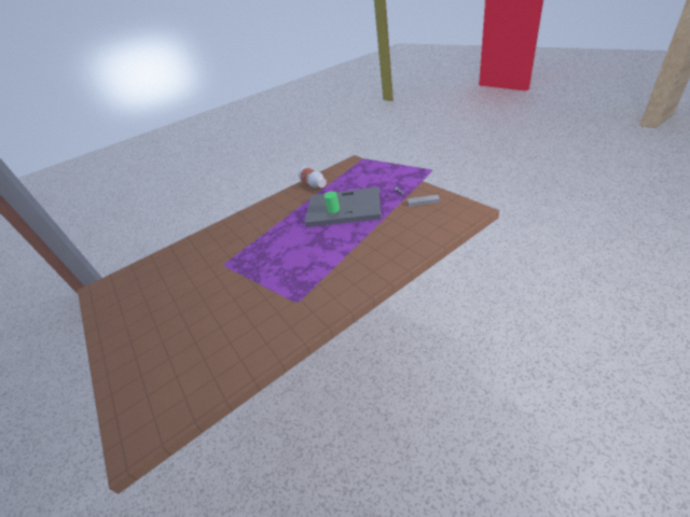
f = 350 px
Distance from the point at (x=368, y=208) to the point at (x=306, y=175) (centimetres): 28.9
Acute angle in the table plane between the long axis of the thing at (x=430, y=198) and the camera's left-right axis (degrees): 1
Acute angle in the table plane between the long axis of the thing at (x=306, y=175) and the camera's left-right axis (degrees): 52
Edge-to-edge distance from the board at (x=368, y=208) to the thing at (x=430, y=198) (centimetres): 7.9
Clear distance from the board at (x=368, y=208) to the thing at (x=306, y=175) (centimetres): 4.7
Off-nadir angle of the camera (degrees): 50
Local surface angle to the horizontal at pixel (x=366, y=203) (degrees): 0
